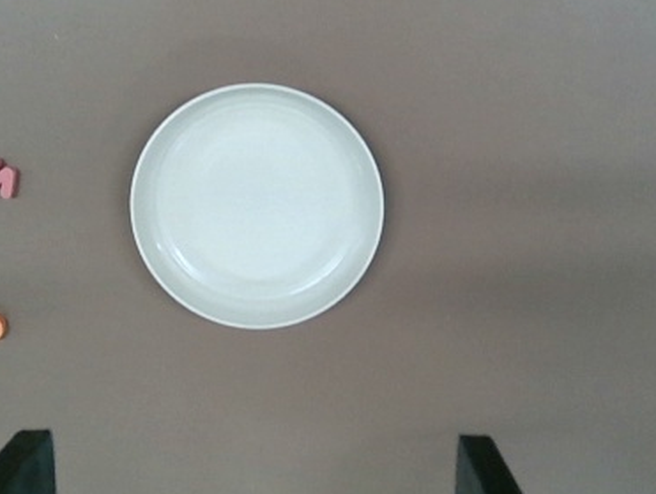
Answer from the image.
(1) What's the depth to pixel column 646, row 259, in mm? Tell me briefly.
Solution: Pixel column 646, row 259 has a depth from the camera of 588 mm.
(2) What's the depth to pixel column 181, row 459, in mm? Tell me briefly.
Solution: Pixel column 181, row 459 has a depth from the camera of 627 mm.
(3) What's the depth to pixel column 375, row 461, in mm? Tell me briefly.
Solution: Pixel column 375, row 461 has a depth from the camera of 635 mm.
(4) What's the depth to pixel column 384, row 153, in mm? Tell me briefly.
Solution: Pixel column 384, row 153 has a depth from the camera of 550 mm.
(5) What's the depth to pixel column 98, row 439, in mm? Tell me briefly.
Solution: Pixel column 98, row 439 has a depth from the camera of 617 mm.
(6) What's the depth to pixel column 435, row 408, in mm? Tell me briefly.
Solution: Pixel column 435, row 408 has a depth from the camera of 621 mm.
